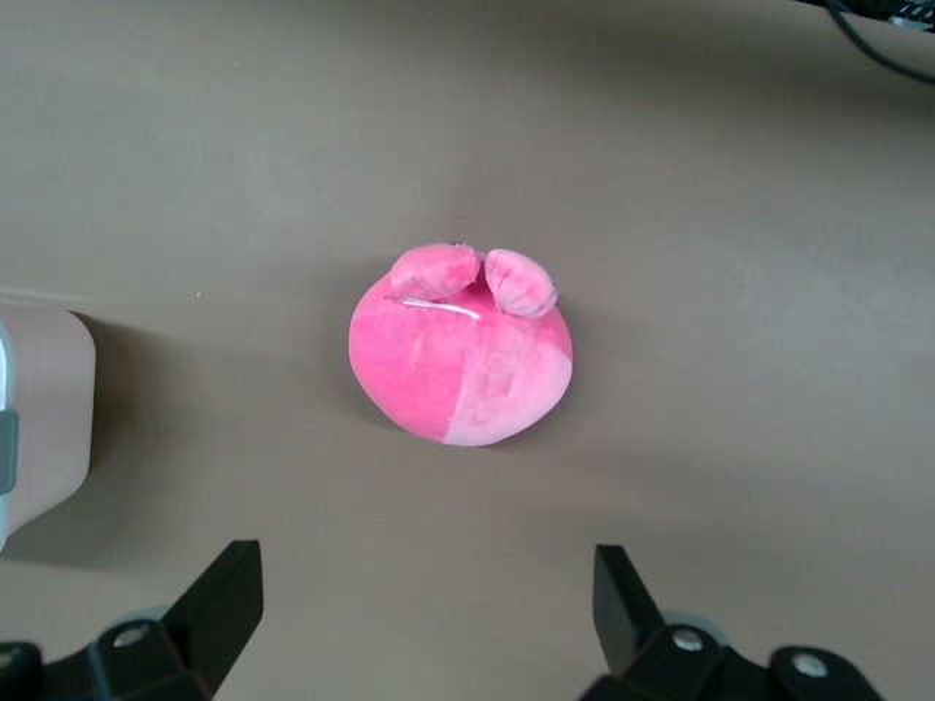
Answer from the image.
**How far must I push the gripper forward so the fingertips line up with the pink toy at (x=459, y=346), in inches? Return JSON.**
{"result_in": 9.9}

